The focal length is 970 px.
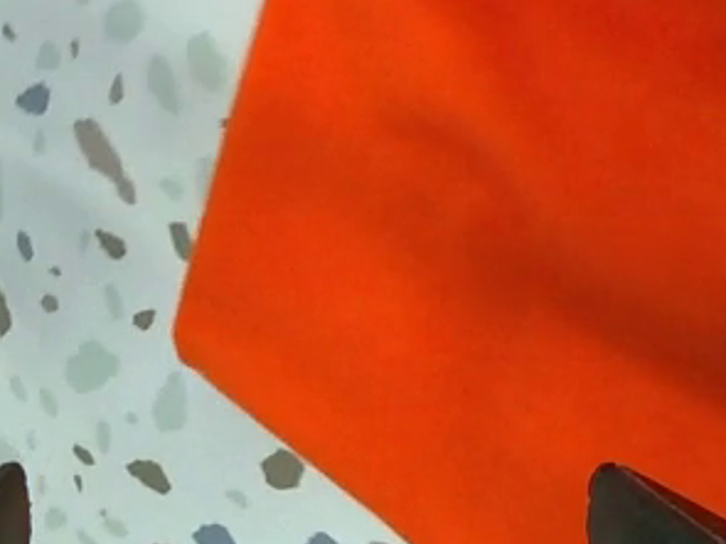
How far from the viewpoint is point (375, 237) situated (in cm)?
21.7

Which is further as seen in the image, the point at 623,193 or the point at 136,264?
the point at 136,264

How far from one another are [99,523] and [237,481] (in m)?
0.073

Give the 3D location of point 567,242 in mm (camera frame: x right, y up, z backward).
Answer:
(40, 5, -193)

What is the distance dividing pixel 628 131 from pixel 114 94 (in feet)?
0.516

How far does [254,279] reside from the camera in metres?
0.238

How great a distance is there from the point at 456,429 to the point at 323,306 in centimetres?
4.2

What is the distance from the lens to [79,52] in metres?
0.286

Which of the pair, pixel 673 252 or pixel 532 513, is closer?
pixel 673 252

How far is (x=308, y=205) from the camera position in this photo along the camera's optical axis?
226 millimetres

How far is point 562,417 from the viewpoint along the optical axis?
20.2 cm

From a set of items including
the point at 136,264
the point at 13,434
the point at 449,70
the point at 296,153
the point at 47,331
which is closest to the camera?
the point at 449,70

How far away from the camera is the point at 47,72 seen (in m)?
0.294

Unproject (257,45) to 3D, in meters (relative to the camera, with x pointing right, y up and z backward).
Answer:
(-0.024, 0.051, -0.227)

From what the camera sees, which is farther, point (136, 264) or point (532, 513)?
point (136, 264)

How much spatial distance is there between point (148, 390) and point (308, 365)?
0.285 feet

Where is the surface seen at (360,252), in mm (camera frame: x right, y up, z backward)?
(-1, 4, -220)

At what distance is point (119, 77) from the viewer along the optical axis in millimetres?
279

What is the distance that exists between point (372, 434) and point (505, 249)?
5.8 cm

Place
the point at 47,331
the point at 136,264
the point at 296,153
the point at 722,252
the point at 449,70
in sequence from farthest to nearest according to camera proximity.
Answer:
the point at 47,331 > the point at 136,264 > the point at 296,153 > the point at 449,70 > the point at 722,252

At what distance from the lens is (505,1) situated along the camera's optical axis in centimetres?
19.3

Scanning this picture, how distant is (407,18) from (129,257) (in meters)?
0.128

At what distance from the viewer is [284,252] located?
231 millimetres
